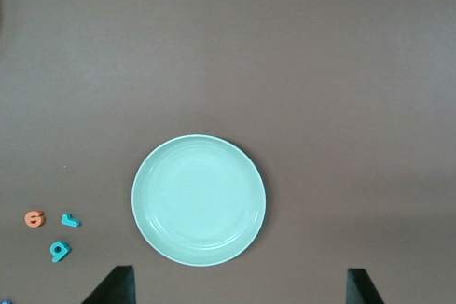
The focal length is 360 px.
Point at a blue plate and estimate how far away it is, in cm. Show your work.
Location: (198, 195)
Opposite edges: (131, 200), (265, 200)
Span in the image = 265 - 131 = 134 px
Real span ≈ 19.8 cm
Distance from the camera = focal length · real span / span in the image = 360 · 19.8 / 134 = 53.2 cm
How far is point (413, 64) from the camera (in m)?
0.53
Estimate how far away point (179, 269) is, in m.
0.57
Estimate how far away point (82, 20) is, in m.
0.53
